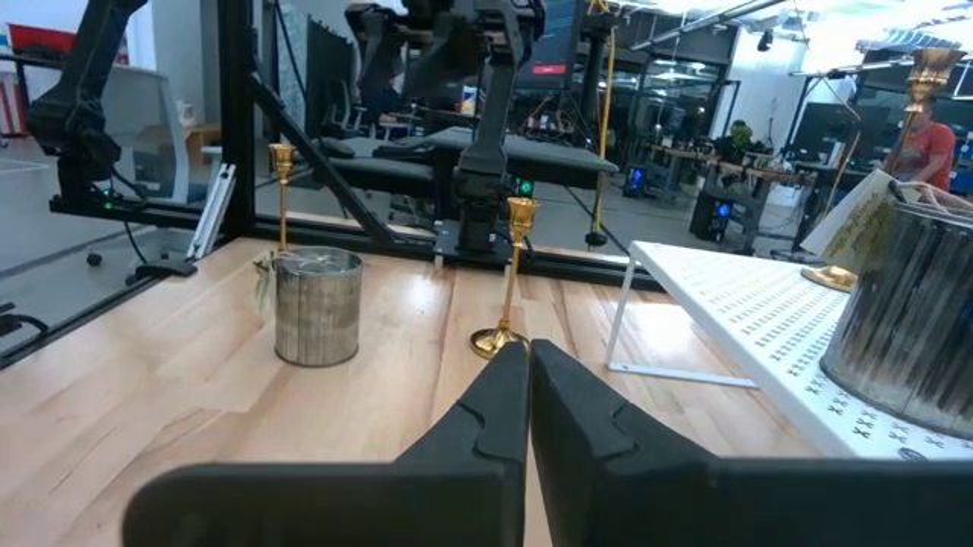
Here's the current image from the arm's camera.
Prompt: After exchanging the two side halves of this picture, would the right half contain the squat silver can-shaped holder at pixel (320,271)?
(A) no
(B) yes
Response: B

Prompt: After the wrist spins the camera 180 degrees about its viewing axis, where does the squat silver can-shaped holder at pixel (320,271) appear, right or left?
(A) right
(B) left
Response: A

